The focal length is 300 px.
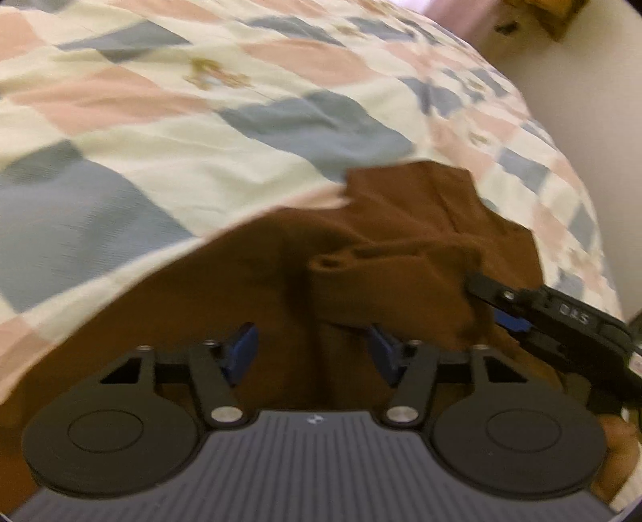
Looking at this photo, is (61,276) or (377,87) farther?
(377,87)

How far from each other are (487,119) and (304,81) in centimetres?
48.5

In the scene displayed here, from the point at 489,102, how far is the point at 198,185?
0.803m

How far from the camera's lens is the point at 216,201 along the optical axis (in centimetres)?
21.4

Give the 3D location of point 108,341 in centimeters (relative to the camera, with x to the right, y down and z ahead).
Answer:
(-11.9, 4.9, 13.5)

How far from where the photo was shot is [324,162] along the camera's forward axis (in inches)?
10.69

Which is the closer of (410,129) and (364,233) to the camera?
(364,233)

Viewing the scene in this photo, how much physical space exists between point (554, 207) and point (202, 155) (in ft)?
2.169

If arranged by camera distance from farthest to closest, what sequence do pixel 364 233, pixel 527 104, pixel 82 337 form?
pixel 527 104 > pixel 364 233 > pixel 82 337

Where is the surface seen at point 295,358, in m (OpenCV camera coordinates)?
(-0.013, 0.066, 0.181)

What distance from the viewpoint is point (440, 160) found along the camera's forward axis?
33.9 centimetres

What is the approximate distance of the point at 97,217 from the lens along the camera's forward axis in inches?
6.31

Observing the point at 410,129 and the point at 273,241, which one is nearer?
the point at 273,241

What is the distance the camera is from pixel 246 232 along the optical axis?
0.183 metres

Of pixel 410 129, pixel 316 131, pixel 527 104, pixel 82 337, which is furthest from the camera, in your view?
pixel 527 104

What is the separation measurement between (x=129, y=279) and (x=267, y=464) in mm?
158

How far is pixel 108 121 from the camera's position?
18.8 cm

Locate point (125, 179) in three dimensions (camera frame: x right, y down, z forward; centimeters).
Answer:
(-13.8, -5.5, 18.0)

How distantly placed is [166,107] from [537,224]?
0.570 meters

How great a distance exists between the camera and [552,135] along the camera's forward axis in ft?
4.437

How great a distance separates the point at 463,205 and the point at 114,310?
33.4 cm

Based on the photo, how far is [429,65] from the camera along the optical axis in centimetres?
52.4

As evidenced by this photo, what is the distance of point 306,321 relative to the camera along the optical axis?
0.624 ft
